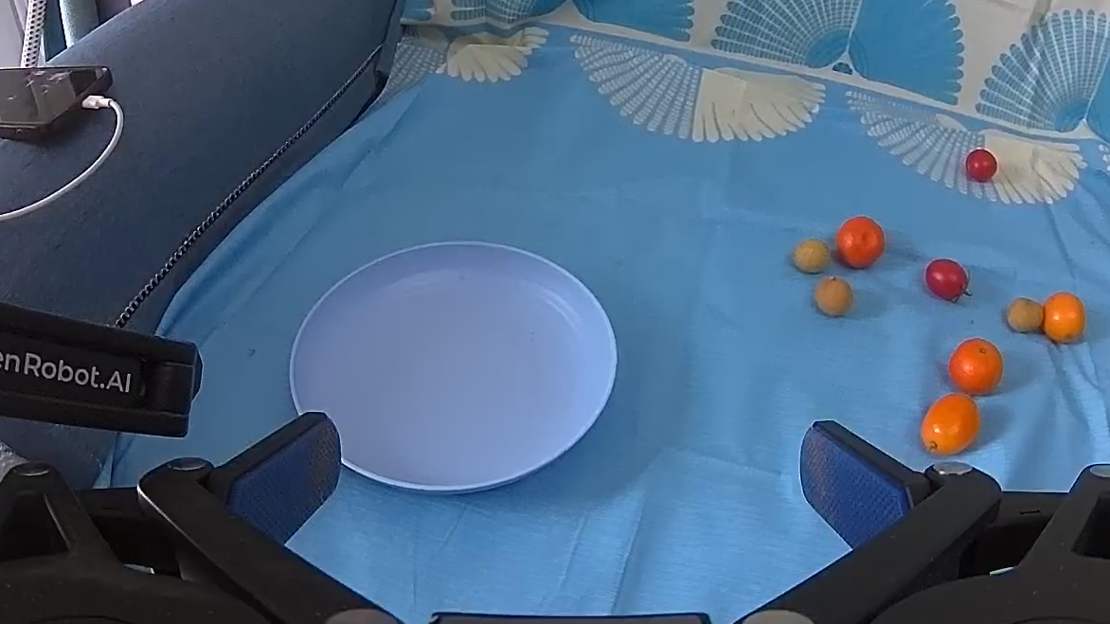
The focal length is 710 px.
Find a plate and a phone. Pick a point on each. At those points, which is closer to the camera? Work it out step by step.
Plate: pixel (460, 363), depth ≈ 43.2 cm
Phone: pixel (2, 101), depth ≈ 37.0 cm
Comparison: 37.0 < 43.2
Answer: phone
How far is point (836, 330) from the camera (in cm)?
46.2
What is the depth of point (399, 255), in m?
0.473
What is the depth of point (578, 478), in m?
0.379
